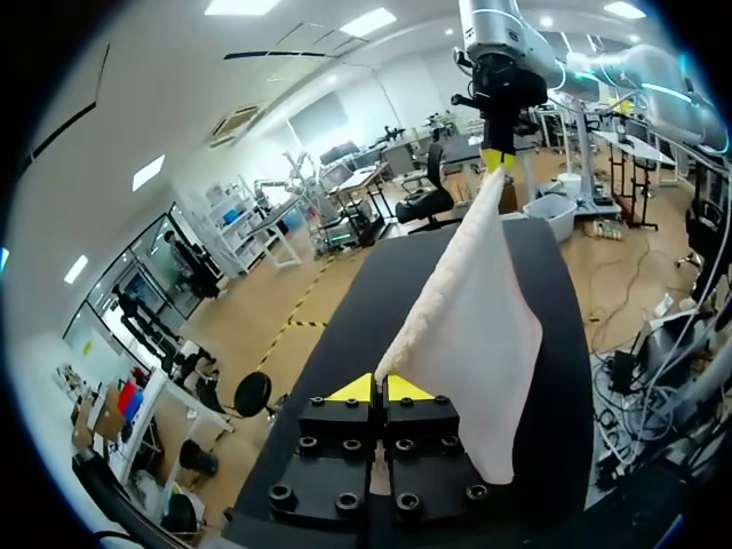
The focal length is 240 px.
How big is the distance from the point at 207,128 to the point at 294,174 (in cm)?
167.5

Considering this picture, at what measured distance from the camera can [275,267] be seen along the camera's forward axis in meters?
3.651

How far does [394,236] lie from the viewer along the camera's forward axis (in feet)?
9.018

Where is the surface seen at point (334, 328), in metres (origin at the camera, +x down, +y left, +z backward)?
(0.133, 0.127, -0.718)

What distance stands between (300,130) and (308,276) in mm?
4344

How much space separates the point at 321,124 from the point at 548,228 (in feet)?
18.660

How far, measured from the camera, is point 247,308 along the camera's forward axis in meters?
3.023

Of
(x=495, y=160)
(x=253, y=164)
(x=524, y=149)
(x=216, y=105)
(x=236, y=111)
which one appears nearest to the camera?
(x=495, y=160)

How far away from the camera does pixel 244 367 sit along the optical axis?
2072 mm

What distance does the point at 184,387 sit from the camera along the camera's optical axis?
2.123m

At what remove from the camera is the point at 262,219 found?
445.2cm

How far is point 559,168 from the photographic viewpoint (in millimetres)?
2294

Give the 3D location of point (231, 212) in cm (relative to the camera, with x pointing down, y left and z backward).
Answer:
(-139.0, 275.9, -387.1)

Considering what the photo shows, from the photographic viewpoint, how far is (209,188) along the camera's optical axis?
3.490 meters

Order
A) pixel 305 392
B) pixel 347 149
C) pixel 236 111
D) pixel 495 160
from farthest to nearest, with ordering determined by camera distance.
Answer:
pixel 347 149
pixel 236 111
pixel 305 392
pixel 495 160

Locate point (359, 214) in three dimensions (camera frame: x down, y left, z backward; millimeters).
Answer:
(-820, 195, -2727)

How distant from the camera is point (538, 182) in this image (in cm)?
225.2

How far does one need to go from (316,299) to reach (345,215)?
1056 millimetres

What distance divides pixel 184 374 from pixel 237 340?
82.3cm

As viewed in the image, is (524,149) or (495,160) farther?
(524,149)

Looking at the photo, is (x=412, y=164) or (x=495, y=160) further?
(x=412, y=164)

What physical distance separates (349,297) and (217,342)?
2.913 m

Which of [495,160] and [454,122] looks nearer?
[495,160]
